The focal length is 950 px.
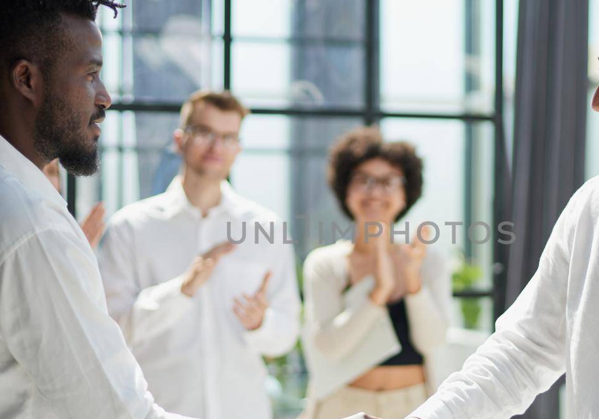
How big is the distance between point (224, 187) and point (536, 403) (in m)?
3.55

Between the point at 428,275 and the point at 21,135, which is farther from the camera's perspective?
the point at 428,275

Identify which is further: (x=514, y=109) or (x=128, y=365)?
(x=514, y=109)

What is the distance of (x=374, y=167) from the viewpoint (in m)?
3.07

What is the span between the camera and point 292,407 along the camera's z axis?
334 cm

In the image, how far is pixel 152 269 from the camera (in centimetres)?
297

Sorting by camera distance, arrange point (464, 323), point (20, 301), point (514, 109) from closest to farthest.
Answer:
1. point (20, 301)
2. point (464, 323)
3. point (514, 109)

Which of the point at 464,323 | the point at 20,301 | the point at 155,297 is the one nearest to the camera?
the point at 20,301

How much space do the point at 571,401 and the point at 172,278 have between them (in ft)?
5.13

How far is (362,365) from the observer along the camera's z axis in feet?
9.25

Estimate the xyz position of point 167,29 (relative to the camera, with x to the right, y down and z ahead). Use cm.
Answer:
(-42, -57, 309)

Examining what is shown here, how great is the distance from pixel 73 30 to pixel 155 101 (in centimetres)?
151

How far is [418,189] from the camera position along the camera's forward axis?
316cm

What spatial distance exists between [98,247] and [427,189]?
3.63 feet

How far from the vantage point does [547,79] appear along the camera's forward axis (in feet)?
19.0

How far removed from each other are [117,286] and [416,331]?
3.00 feet

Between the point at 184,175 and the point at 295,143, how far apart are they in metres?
0.41

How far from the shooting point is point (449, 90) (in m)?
3.25

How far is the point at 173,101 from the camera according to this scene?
123 inches

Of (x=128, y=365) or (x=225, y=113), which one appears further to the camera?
(x=225, y=113)

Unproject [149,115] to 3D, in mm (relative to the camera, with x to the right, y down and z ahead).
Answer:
(-482, -304, 3123)

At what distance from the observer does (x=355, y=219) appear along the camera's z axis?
3176mm

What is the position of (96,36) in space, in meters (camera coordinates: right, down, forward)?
(-0.34, -0.29, 1.65)
